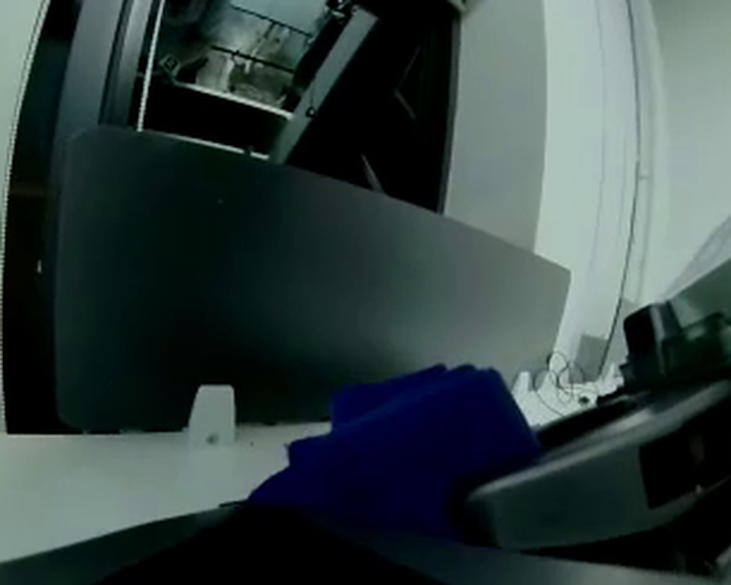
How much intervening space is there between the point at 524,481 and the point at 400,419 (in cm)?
4.3

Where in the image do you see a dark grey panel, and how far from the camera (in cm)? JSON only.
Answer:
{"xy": [295, 299], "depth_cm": 31.9}

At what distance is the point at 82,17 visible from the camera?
35.1 centimetres

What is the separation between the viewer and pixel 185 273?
0.251 meters

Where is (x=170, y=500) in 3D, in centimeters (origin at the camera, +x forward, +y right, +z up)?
(20.1, -13.0, -14.6)

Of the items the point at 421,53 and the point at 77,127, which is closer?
the point at 77,127

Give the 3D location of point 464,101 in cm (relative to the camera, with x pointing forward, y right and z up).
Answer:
(87.3, 25.8, 46.8)

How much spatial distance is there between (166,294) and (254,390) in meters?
0.122

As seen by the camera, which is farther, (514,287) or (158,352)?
(514,287)

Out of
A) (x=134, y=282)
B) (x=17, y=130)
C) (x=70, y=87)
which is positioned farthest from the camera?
(x=70, y=87)

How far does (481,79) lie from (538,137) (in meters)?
0.225

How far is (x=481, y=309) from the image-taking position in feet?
1.681

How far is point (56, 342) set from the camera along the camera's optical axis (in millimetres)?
192

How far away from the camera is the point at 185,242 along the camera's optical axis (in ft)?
0.810

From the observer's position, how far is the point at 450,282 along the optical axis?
45.7 cm

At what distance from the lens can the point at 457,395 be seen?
12.3cm

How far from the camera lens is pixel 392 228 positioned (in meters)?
0.381

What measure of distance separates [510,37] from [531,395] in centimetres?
78.8
